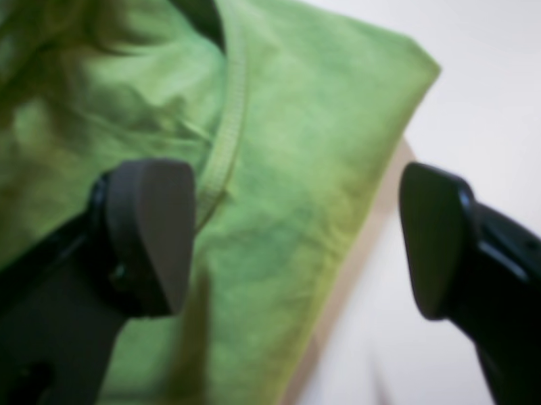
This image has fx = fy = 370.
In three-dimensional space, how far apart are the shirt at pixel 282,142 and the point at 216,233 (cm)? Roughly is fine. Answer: 5
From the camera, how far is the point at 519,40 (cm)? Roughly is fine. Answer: 22
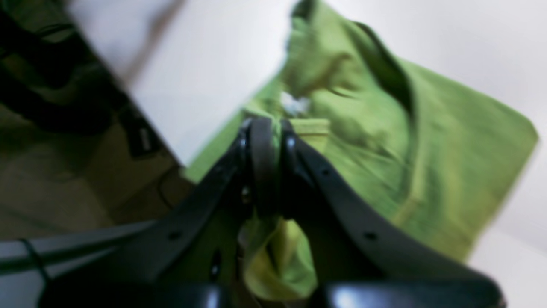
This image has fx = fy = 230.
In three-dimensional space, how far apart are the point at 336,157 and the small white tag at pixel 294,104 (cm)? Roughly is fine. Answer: 5
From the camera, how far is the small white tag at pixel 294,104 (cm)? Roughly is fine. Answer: 18
